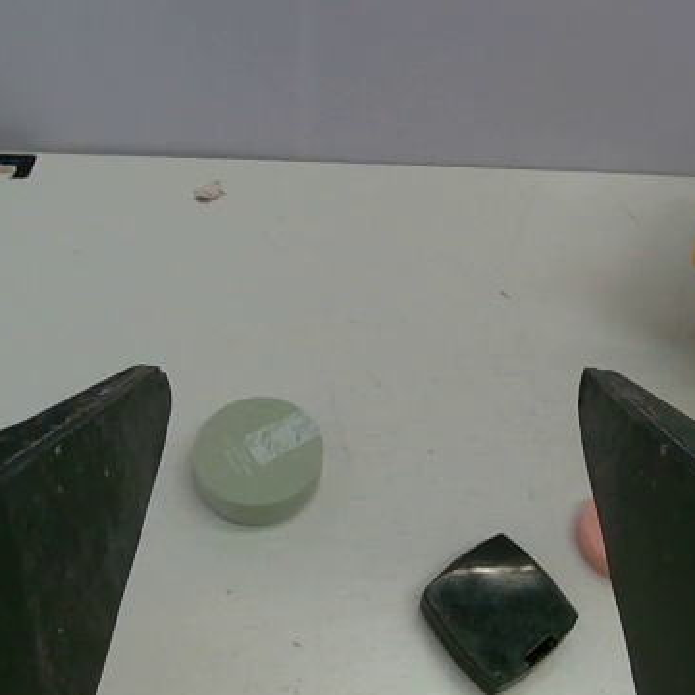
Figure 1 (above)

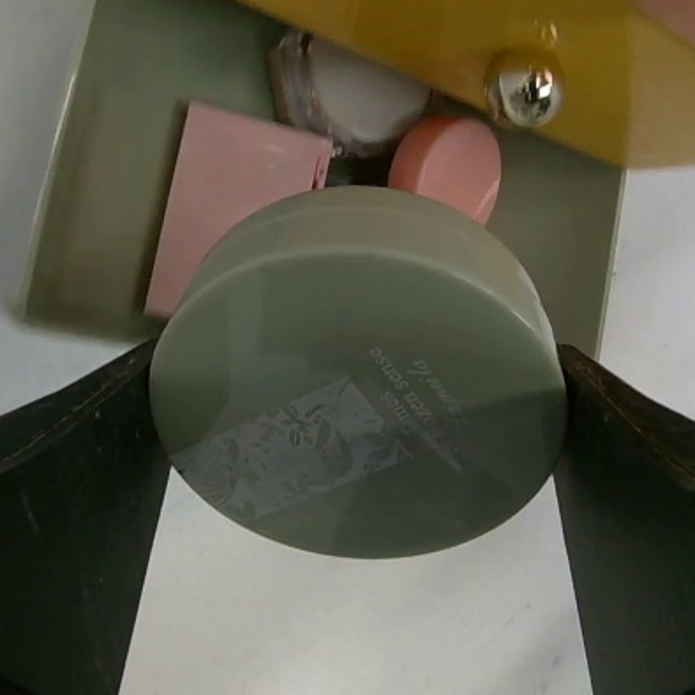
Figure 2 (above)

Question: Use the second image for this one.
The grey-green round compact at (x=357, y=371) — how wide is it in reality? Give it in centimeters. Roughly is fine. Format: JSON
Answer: {"result_cm": 7}

